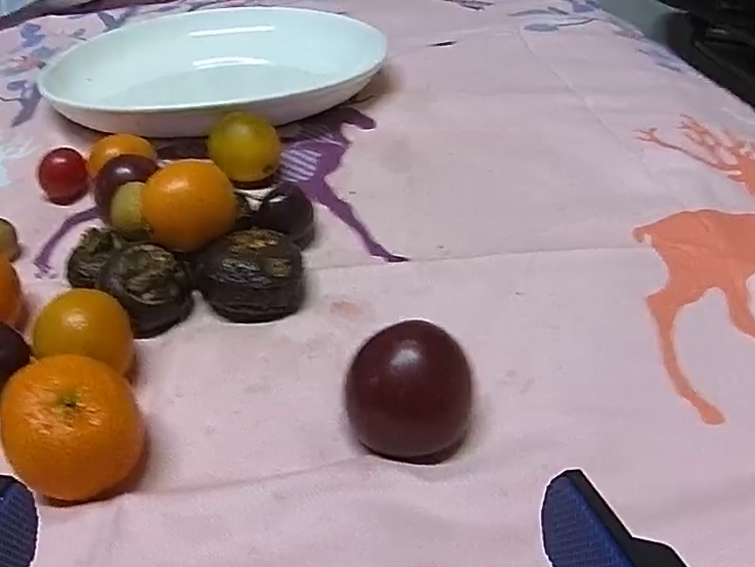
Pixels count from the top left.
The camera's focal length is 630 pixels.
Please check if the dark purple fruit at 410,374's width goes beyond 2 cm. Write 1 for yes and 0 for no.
1
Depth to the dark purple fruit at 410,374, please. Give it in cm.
About 17.5 cm from the camera.
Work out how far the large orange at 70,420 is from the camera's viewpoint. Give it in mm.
Roughly 167 mm from the viewpoint.
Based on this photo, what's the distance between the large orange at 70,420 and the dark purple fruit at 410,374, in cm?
Around 9.7 cm, point to point.
